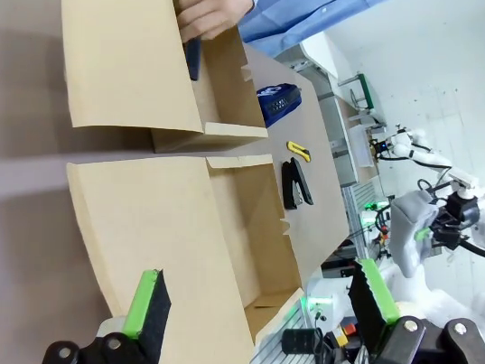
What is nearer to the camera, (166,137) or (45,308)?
(45,308)

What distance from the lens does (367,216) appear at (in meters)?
2.212

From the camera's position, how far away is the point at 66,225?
0.302 m

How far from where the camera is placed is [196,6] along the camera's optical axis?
40.7cm

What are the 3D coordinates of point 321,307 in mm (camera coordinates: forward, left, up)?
(1009, -260, -414)

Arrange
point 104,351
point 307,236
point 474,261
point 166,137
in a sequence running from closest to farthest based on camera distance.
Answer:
point 104,351
point 166,137
point 307,236
point 474,261

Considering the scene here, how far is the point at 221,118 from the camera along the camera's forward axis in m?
0.587

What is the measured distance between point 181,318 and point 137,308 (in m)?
0.172

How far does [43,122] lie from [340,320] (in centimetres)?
104.4

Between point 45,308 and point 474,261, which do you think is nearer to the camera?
point 45,308

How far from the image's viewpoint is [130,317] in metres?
0.101

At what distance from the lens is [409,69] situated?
9.062 ft

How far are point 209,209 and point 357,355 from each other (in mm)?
1163

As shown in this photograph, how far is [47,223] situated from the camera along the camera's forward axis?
284 mm

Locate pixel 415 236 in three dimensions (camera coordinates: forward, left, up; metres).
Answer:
(0.595, -0.351, -0.108)

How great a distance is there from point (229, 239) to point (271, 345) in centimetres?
46.7

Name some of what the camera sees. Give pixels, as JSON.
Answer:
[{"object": "yellow-and-black utility knife", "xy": [298, 151]}]

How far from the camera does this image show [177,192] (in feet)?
1.013
